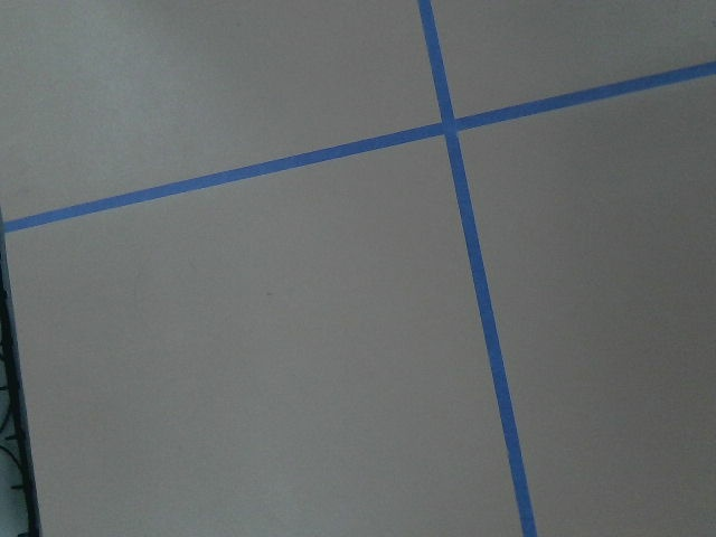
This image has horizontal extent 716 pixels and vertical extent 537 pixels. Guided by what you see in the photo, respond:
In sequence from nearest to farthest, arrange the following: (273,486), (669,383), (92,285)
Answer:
(669,383) → (273,486) → (92,285)

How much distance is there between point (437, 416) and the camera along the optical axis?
1.305ft

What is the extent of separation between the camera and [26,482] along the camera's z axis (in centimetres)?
44.2

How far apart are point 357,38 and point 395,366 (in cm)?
26.5

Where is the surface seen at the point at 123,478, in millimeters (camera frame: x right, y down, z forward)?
(-194, 171, 430)

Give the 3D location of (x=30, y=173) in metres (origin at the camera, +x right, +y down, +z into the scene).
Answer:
(-0.288, -0.086, 0.456)

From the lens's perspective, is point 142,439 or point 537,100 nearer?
point 537,100

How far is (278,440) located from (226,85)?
0.29 metres

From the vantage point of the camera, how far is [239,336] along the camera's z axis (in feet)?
1.39

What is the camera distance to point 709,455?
0.37 meters

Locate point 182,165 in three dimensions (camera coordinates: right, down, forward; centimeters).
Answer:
(-14.7, -8.9, 43.6)

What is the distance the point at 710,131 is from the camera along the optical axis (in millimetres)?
381

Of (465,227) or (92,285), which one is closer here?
(465,227)

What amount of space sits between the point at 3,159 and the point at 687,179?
0.56 m

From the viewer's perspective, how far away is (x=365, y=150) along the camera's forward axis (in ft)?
1.36

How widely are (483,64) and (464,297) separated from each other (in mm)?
182

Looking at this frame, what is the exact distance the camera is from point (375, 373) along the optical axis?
1.332 feet

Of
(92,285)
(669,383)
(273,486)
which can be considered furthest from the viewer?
(92,285)

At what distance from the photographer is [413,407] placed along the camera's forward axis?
0.40 metres

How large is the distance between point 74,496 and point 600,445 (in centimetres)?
42.3

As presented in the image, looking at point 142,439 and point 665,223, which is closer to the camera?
point 665,223

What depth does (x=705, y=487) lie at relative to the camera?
0.37 m

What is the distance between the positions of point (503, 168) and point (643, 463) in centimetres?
24.0
